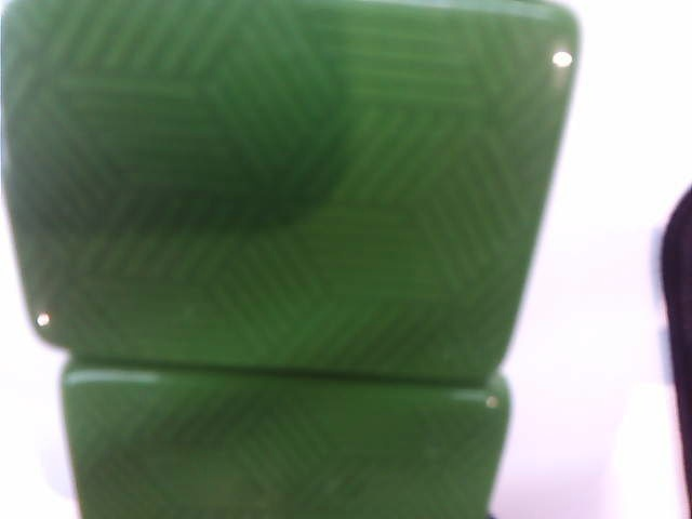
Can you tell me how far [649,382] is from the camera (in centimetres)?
10.2

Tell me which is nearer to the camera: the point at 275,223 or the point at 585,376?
the point at 275,223

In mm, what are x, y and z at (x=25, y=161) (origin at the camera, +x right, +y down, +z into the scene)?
(-26, -8, 38)

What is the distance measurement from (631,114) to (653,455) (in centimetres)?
7.6

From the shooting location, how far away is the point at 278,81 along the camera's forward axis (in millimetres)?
36

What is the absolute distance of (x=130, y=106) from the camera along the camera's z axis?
3.6 cm

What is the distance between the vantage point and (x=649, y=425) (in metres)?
0.11

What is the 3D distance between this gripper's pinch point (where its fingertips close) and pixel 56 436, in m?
0.06

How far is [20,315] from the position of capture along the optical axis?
0.09 m

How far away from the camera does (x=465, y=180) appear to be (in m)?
0.04

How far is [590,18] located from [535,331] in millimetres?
55

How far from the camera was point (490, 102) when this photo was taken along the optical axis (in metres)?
0.04

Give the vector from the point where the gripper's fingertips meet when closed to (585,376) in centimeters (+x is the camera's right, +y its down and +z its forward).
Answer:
(5.6, -1.4, 0.6)

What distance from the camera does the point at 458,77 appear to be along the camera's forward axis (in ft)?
0.12

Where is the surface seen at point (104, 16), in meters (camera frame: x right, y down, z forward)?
(-0.017, -0.017, 0.034)

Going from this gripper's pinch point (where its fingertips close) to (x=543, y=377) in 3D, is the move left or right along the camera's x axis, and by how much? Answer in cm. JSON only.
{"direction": "right", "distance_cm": 4.8}

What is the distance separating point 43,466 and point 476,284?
0.11m

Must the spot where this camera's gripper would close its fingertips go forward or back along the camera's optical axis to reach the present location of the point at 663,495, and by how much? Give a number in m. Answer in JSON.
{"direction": "forward", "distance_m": 0.019}

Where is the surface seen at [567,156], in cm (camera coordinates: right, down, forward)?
(3.6, -1.8, 8.4)

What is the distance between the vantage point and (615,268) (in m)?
0.09

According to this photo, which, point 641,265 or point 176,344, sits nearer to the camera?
point 176,344

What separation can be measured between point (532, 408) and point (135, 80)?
0.319ft
